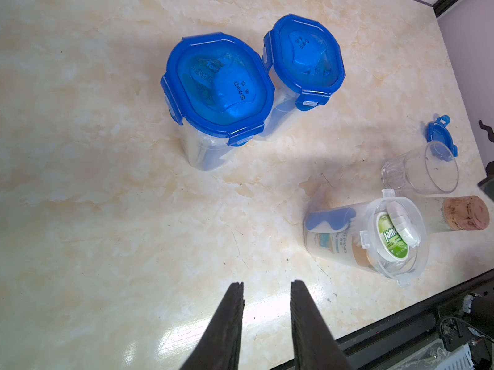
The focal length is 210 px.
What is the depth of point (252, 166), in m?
0.315
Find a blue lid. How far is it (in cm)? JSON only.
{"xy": [216, 82], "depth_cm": 16.1}
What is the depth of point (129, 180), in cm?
25.3
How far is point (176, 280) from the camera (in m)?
0.251
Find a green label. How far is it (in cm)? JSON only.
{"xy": [397, 247], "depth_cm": 20.0}
